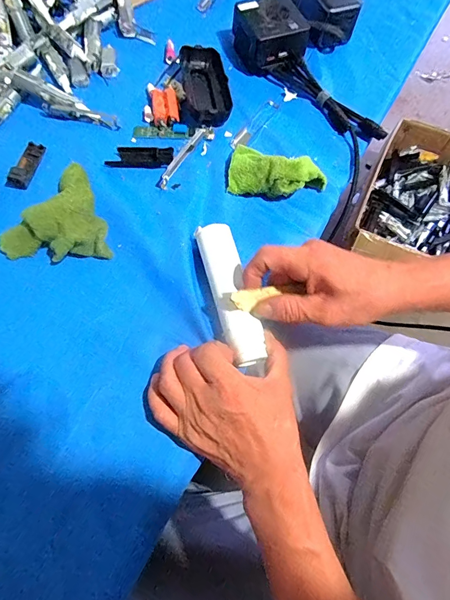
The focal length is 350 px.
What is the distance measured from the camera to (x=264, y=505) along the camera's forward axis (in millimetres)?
266

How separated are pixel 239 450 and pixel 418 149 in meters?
1.120

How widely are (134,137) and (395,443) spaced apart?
1.458ft

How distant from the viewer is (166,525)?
1.315 feet

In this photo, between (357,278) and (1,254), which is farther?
(1,254)

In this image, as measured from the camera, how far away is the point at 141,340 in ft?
1.092

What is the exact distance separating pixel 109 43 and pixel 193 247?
1.056ft

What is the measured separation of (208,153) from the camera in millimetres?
415

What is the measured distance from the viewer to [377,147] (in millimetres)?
1229

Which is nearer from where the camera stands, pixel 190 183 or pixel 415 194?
pixel 190 183

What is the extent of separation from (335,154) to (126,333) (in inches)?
12.41

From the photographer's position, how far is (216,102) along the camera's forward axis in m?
0.429

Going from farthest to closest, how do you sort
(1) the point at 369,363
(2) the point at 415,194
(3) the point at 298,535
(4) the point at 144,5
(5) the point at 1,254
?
(2) the point at 415,194 > (4) the point at 144,5 > (1) the point at 369,363 > (5) the point at 1,254 > (3) the point at 298,535

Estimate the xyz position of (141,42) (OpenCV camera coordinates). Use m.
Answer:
(-0.112, -0.346, 0.471)

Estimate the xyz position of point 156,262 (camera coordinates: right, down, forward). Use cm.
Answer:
(-6.8, -3.8, 35.1)

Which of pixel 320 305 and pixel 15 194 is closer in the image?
pixel 320 305

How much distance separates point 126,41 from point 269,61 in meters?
0.193

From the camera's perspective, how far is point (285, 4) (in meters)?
0.441

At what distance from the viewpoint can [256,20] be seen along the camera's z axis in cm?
43.4

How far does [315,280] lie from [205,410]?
0.442 feet

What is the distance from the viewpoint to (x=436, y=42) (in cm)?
138.9

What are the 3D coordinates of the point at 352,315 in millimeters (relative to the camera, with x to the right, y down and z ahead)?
(103, 13, 284)

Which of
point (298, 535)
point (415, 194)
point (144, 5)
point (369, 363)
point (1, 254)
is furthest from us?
point (415, 194)
